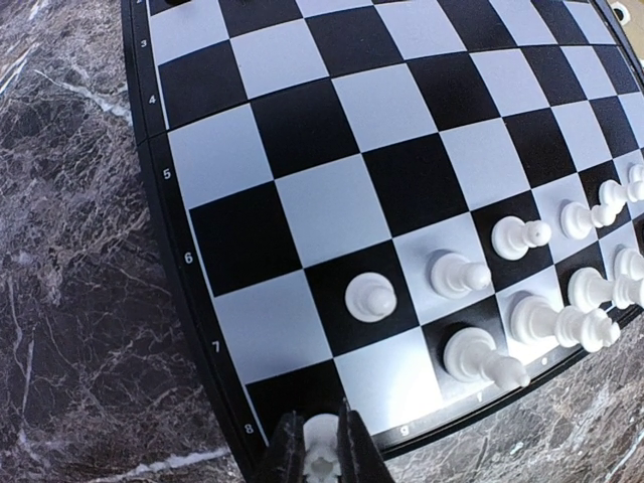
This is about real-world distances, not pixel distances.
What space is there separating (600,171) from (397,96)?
104 mm

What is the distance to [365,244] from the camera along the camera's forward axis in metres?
0.114

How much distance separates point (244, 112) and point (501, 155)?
0.326ft

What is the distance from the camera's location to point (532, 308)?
106mm

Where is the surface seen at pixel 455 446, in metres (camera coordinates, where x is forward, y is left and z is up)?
(0.124, -0.062, -0.089)

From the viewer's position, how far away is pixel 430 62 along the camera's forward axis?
121mm

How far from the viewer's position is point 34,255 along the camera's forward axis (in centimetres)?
12.7

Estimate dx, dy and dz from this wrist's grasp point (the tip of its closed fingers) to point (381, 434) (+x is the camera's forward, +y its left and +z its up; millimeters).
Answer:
(16, -22, -14)

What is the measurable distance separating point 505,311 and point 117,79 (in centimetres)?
19.7

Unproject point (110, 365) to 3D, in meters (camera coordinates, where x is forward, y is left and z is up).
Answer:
(0.124, 0.087, -0.053)

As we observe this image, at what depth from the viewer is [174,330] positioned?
0.414 feet

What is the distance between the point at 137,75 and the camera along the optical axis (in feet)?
0.391

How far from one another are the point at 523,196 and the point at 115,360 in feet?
0.589

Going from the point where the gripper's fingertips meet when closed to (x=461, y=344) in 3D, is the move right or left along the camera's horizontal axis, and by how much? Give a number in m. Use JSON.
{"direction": "right", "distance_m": 0.048}

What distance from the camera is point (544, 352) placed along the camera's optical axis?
0.112 meters

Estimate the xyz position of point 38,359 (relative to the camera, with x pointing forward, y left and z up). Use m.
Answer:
(0.122, 0.132, -0.056)

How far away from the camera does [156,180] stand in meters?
0.115

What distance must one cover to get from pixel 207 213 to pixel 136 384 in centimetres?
8.0

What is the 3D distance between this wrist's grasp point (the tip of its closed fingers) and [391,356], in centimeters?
3.4

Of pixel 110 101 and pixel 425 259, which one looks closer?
pixel 425 259

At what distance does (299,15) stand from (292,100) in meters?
0.042

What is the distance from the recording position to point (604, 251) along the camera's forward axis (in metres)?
0.117

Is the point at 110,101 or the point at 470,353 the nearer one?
the point at 470,353

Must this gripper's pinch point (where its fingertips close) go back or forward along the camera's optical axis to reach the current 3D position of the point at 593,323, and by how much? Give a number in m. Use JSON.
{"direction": "back", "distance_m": 0.017}
